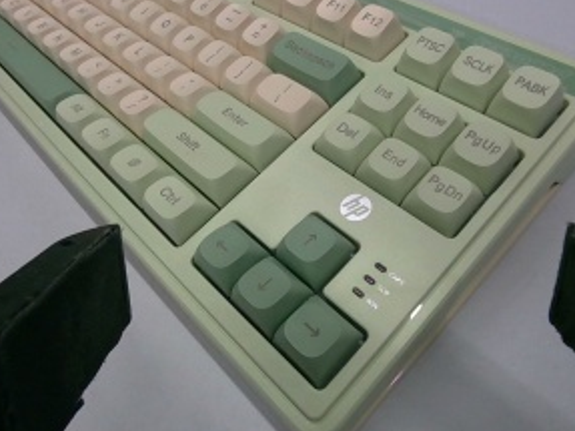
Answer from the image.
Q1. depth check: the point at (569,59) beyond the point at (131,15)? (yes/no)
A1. No

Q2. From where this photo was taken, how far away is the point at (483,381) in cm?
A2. 12.7 centimetres

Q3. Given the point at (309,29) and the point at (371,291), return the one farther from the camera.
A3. The point at (309,29)

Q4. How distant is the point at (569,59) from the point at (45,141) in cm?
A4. 20.6 centimetres

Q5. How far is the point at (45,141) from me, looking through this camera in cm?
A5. 18.4 centimetres

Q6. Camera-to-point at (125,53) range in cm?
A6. 19.5 centimetres

